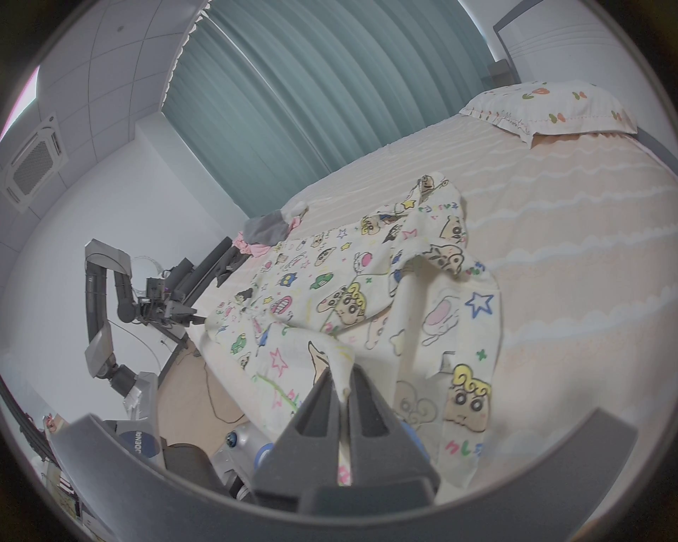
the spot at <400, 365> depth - 131mm.
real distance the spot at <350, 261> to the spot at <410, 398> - 218mm.
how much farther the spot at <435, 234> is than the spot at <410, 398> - 97mm.
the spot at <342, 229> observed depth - 386mm.
